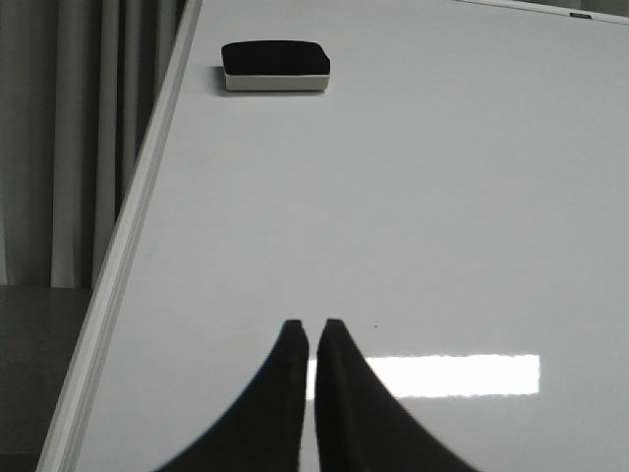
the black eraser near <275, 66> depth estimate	48.1 cm
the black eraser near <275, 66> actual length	10.7 cm
